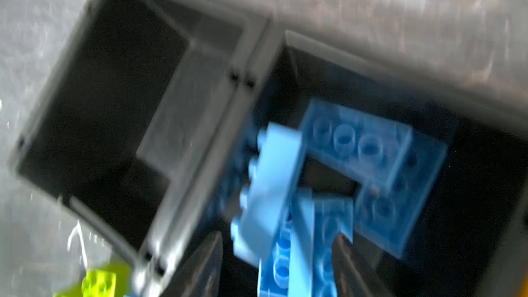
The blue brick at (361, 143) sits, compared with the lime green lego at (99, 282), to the right in the photo.
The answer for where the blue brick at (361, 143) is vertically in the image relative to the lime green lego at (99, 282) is up.
